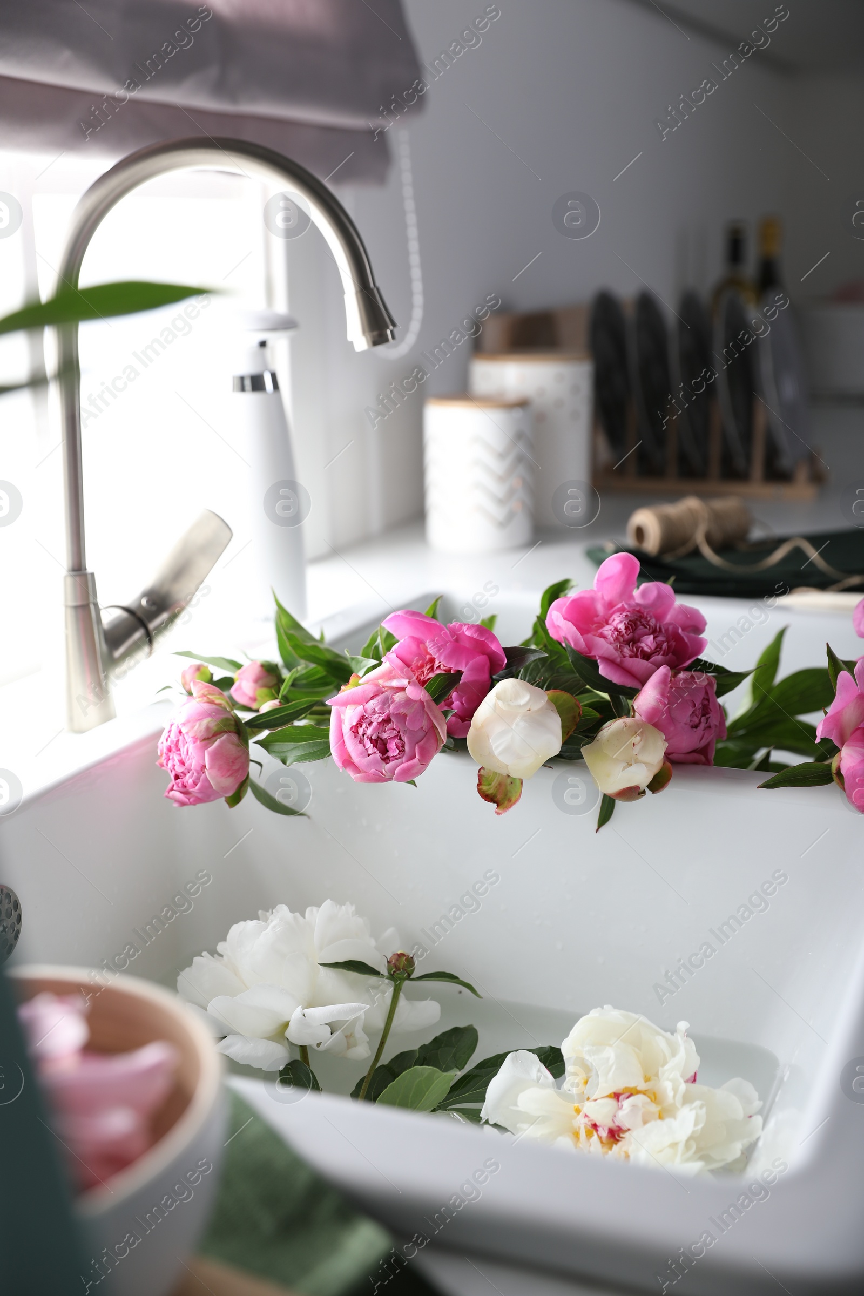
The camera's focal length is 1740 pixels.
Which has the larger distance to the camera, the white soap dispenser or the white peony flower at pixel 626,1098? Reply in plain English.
That's the white soap dispenser.

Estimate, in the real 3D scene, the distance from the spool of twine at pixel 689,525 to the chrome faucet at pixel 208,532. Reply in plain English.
I'd say 0.491 metres.

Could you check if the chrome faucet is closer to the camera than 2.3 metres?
Yes.

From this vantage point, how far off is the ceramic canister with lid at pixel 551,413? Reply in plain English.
Roughly 1.570 metres from the viewpoint.

